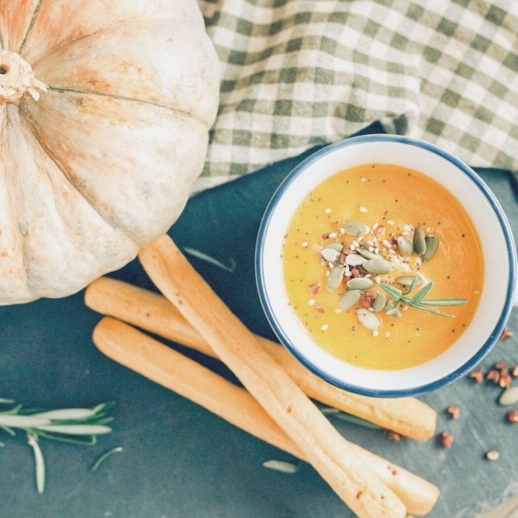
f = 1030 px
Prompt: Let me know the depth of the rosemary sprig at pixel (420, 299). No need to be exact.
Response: 0.43 m.

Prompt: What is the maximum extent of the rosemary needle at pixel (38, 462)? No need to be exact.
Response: 0.03 m.

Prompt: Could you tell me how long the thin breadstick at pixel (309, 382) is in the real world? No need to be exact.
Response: 0.17 m.

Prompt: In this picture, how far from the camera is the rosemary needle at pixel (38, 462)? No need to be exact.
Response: 0.49 m.

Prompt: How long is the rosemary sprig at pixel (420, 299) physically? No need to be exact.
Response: 0.04 m.

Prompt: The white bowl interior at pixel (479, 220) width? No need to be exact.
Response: 0.11 m.

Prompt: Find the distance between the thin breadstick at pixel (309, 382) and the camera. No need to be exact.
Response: 0.47 m.

